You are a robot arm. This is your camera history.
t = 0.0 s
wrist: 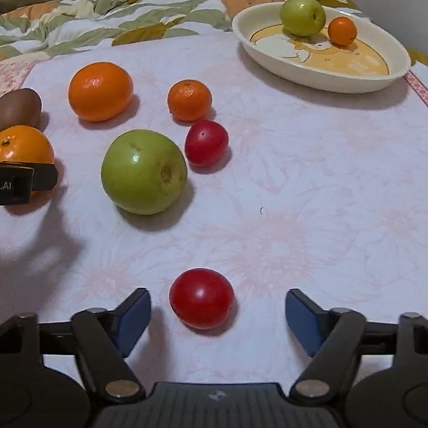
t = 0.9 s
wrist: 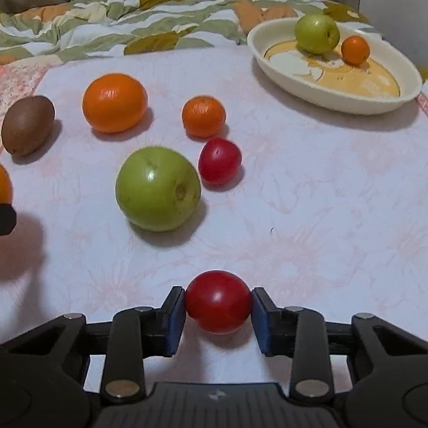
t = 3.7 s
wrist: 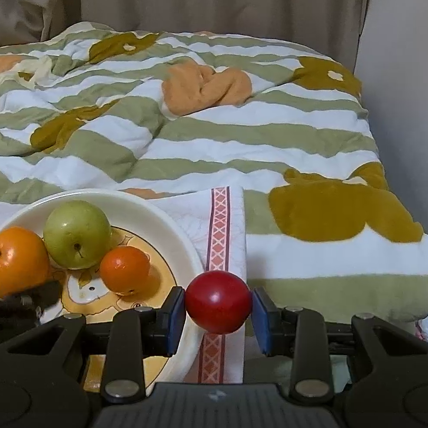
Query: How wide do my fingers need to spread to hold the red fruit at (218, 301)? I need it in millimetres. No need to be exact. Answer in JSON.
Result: {"answer_mm": 29}
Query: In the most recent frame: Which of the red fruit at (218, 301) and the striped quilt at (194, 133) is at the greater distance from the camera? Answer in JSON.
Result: {"answer": "striped quilt"}
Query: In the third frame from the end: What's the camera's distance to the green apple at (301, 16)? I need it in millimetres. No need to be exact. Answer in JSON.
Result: {"answer_mm": 313}
